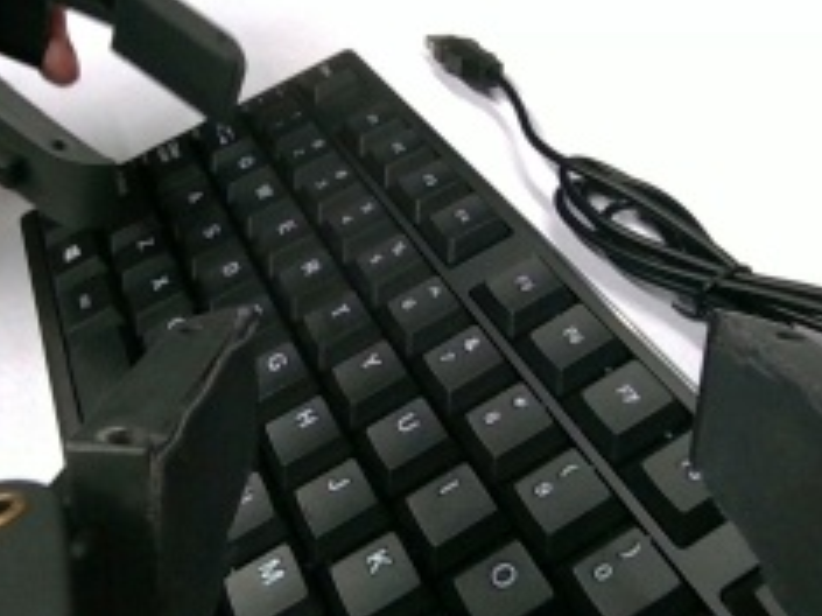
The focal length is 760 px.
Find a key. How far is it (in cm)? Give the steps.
Position in the image: (372, 372)
Edge pixels: (338, 402), (401, 365)
Size in the image = √((401 - 338)² + (402 - 365)²) = 73 px
Real size ≈ 1.6 cm
Depth = focal length × real size / size in the image = 760 × 1.6 / 73 = 16.7 cm
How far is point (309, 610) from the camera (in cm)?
14.0
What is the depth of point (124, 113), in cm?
30.8
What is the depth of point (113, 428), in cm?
6.5
